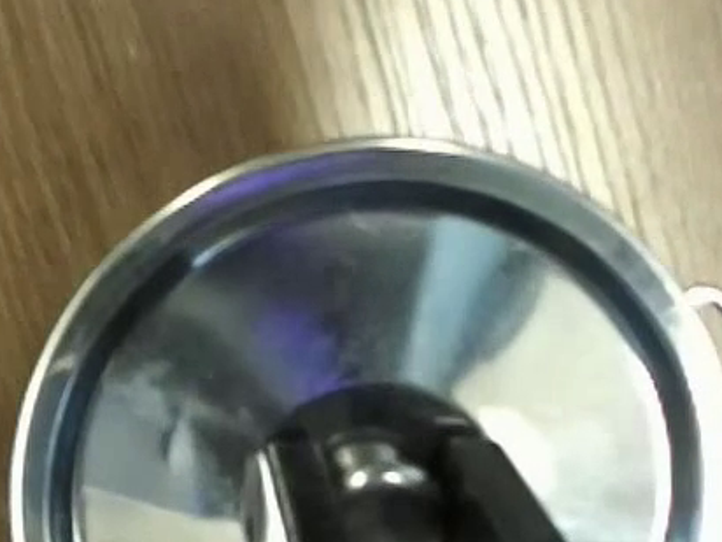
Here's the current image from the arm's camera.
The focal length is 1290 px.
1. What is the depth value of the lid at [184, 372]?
17.3 cm
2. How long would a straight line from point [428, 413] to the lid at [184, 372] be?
3.3 cm
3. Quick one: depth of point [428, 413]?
17.3 cm
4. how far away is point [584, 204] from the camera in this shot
17.8 cm
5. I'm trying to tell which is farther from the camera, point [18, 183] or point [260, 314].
point [18, 183]
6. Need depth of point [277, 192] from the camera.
17.2 cm
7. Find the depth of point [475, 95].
26.3 cm
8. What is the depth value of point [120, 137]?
24.9 cm
